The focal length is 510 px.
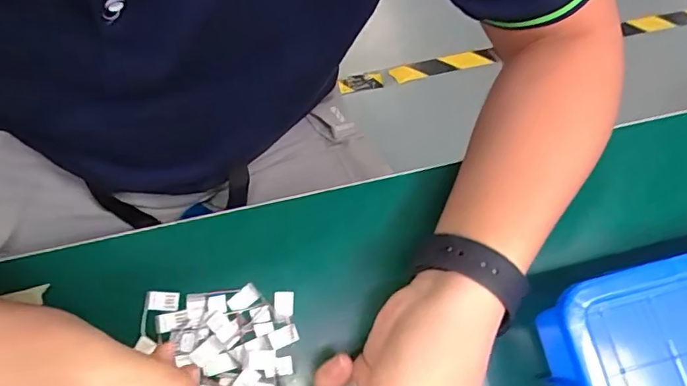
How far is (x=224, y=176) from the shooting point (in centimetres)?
51.8

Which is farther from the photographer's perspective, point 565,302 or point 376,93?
point 376,93

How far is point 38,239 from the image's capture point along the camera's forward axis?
50.4 centimetres

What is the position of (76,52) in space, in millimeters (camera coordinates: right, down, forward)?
(-166, -87, 317)

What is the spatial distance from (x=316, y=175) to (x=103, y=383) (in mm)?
389

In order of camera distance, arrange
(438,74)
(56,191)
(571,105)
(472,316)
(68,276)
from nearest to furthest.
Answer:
(472,316)
(571,105)
(68,276)
(56,191)
(438,74)

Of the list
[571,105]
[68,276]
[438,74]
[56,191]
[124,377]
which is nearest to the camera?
[124,377]

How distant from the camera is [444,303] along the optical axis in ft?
0.862

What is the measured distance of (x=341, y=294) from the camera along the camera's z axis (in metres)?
0.340

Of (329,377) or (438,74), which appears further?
(438,74)

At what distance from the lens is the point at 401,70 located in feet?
3.697

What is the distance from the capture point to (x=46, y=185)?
520 millimetres

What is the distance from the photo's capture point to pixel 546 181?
0.292m

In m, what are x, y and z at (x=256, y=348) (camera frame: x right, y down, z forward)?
(-0.055, 0.099, 0.326)

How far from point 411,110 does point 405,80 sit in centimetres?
6.9

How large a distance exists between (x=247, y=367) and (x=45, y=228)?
31.3 cm

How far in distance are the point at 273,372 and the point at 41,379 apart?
158 millimetres

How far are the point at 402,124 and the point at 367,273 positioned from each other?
83.5 cm

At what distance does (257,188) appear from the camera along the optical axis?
567 millimetres

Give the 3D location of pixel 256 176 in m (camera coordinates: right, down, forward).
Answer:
(-0.097, -0.018, 0.567)

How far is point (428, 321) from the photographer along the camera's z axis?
0.258 metres

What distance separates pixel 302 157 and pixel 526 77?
303 mm
